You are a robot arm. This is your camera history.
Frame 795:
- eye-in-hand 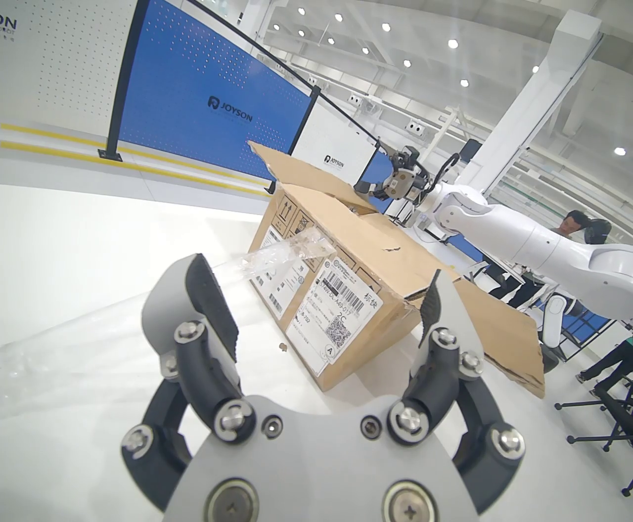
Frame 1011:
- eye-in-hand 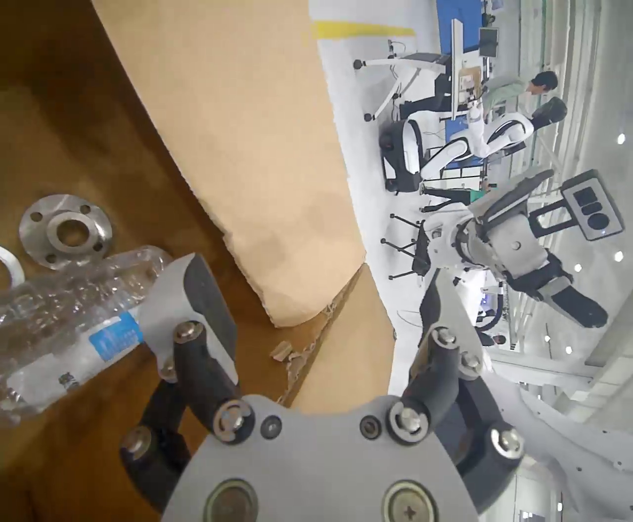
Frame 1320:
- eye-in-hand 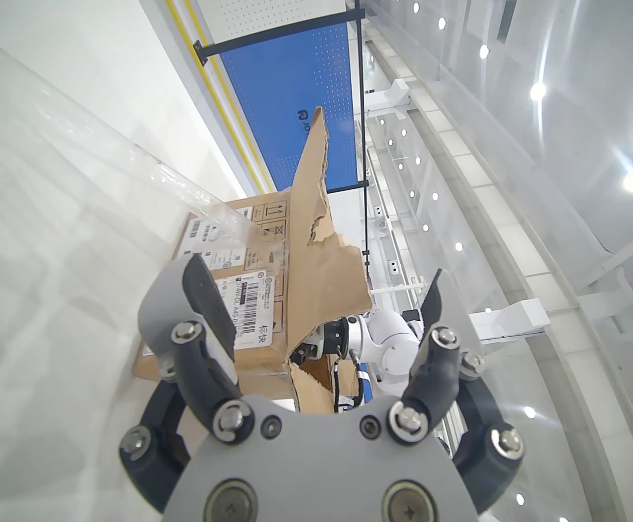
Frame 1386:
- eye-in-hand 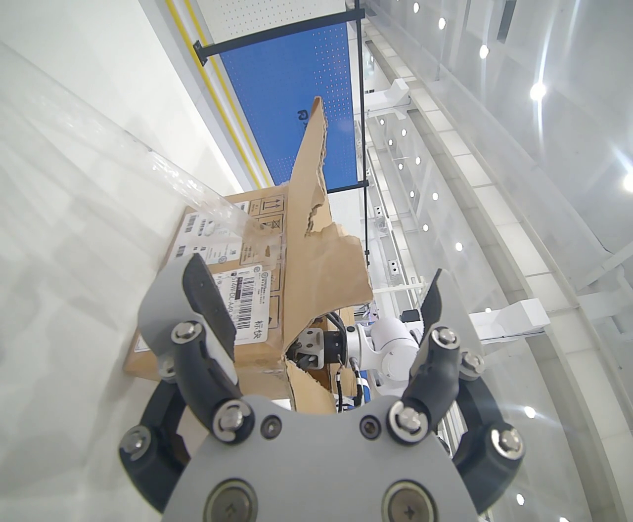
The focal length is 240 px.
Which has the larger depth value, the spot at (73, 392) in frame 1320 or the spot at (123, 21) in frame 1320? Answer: spot at (123, 21) in frame 1320
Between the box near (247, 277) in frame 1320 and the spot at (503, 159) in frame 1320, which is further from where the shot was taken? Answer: spot at (503, 159) in frame 1320
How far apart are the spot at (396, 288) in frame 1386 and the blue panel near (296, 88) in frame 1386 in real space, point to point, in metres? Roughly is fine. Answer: 5.7
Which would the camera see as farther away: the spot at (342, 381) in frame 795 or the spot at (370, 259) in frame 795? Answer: spot at (342, 381) in frame 795
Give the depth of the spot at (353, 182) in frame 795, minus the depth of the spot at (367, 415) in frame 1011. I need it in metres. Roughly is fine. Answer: 3.6
